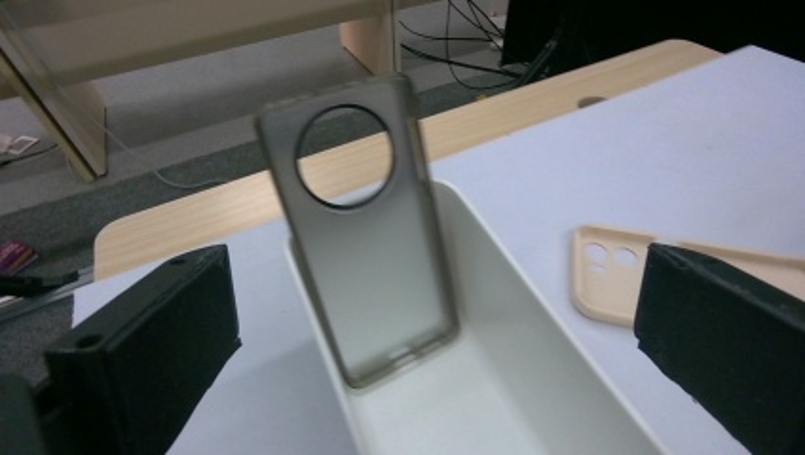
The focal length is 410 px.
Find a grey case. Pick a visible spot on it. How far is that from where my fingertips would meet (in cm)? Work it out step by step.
Where the fingertips would meet: at (436, 255), depth ≈ 11.4 cm
Grey case: at (367, 245), depth ≈ 22.0 cm
Forward = object depth - fingertip depth = 22.0 - 11.4 = 10.6 cm
Right of the fingertips ≈ -2.8 cm
Down from the fingertips ≈ 0.2 cm
Straight-line distance = √(forward² + right² + down²) = √(10.6² + (-2.8)² + 0.2²) = 11.0 cm
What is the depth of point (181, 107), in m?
1.83
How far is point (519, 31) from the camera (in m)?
1.51
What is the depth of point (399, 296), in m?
0.24
